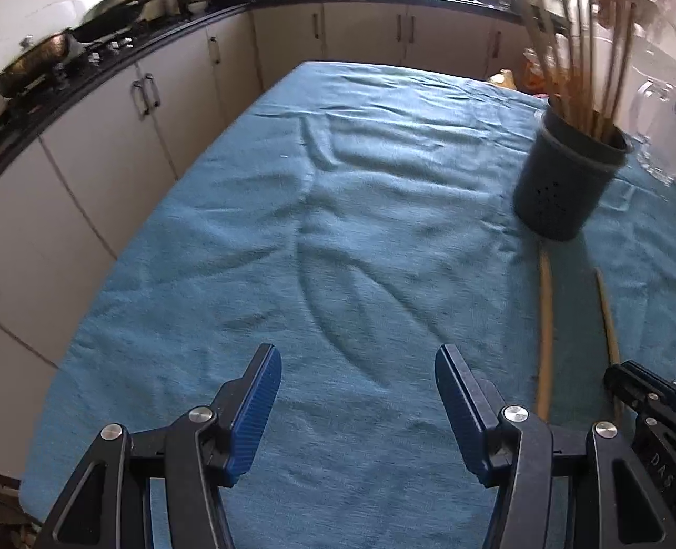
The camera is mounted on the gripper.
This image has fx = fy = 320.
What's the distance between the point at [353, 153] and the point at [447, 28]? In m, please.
Around 1.235 metres.
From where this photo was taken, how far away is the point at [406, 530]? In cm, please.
That's 12.3 centimetres.
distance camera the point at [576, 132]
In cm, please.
Looks like 15.9 centimetres.
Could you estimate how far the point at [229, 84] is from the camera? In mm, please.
Estimated at 1206 millimetres.
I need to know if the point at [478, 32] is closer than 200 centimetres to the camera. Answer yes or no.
Yes.
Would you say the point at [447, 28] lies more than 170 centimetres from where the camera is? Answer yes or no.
No.
